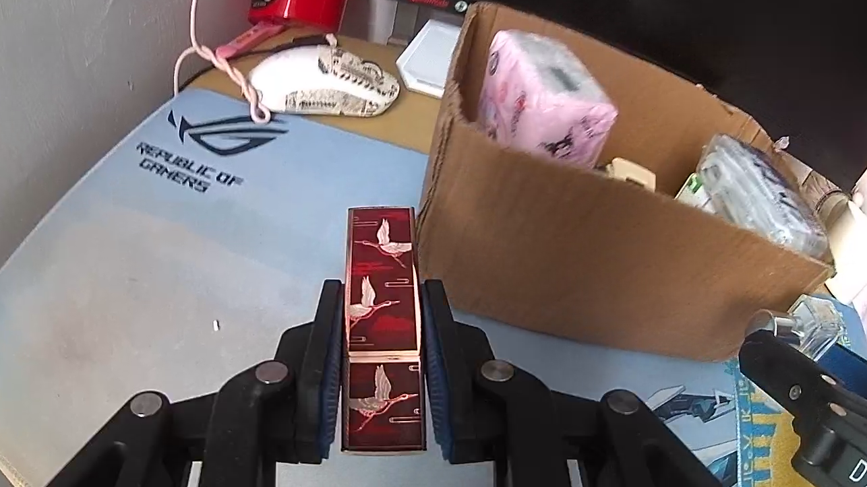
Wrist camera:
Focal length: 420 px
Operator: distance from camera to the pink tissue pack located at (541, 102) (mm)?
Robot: roughly 147 mm
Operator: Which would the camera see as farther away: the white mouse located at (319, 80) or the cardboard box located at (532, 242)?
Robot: the white mouse
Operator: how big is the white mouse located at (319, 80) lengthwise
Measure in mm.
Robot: roughly 116 mm
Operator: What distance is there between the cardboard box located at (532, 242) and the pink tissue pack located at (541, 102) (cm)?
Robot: roughly 5.3 cm
